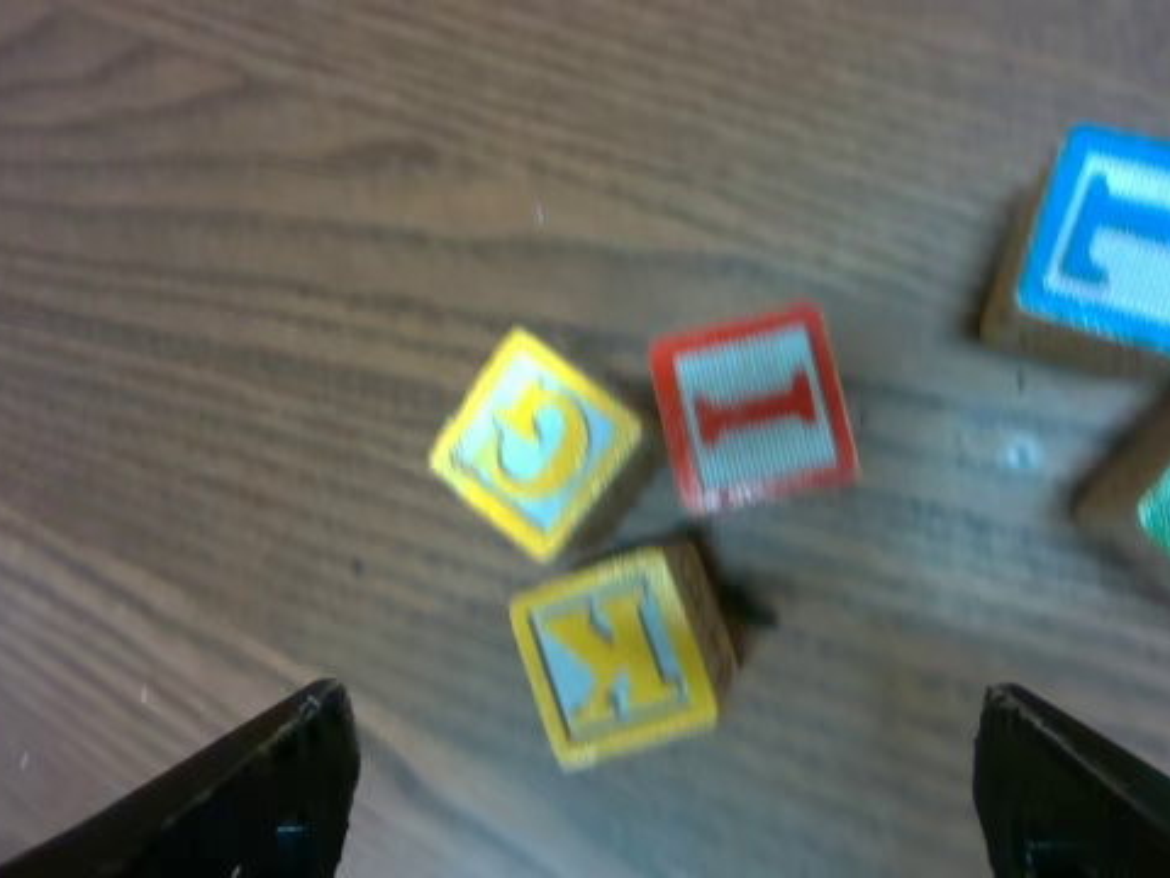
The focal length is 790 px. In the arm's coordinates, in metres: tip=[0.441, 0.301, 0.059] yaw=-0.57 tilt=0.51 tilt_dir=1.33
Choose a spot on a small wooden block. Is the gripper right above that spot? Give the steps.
Small wooden block: at (622, 632)
Spot straight below the gripper: (699, 661)
Error right in the picture ≈ -0.012 m
Error up in the picture ≈ 0.004 m
Picture right, in the arm's axes = (cos(yaw), sin(yaw)) = (cos(-0.57), sin(-0.57)) = (0.842, -0.540)
Picture up, in the arm's axes = (-sin(yaw), cos(yaw)) = (0.540, 0.842)
Move = error right × picture right + error up × picture up = -0.012 × (0.842, -0.540) + 0.004 × (0.540, 0.842) = (-0.008, 0.010) m
New position = tip + move = (0.441, 0.301) + (-0.008, 0.010) = (0.433, 0.311) m
Distance to move = √((-0.008)² + 0.010²) = 0.013 m
Lined up (within 0.02 m)? 0.013 < 0.02, so yes
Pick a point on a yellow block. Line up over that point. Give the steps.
Yellow block: at (539, 437)
Spot straight below the gripper: (699, 661)
Error right in the picture ≈ -0.028 m
Error up in the picture ≈ 0.037 m
Picture right, in the arm's axes = (cos(yaw), sin(yaw)) = (cos(-0.57), sin(-0.57)) = (0.842, -0.540)
Picture up, in the arm's axes = (-sin(yaw), cos(yaw)) = (0.540, 0.842)
Move = error right × picture right + error up × picture up = -0.028 × (0.842, -0.540) + 0.037 × (0.540, 0.842) = (-0.004, 0.046) m
New position = tip + move = (0.441, 0.301) + (-0.004, 0.046) = (0.437, 0.347) m
Distance to move = √((-0.004)² + 0.046²) = 0.046 m
Already lined up (within 0.02 m)? 0.046 ≥ 0.02, so no
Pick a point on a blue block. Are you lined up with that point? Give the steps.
Blue block: at (1151, 206)
Spot straight below the gripper: (699, 661)
Error right in the picture ≈ 0.070 m
Error up in the picture ≈ 0.071 m
Picture right, in the arm's axes = (cos(yaw), sin(yaw)) = (cos(-0.57), sin(-0.57)) = (0.842, -0.540)
Picture up, in the arm's axes = (-sin(yaw), cos(yaw)) = (0.540, 0.842)
Move = error right × picture right + error up × picture up = 0.070 × (0.842, -0.540) + 0.071 × (0.540, 0.842) = (0.097, 0.022) m
New position = tip + move = (0.441, 0.301) + (0.097, 0.022) = (0.538, 0.323) m
Distance to move = √(0.097² + 0.022²) = 0.099 m
Lined up (within 0.02 m)? 0.099 ≥ 0.02, so no
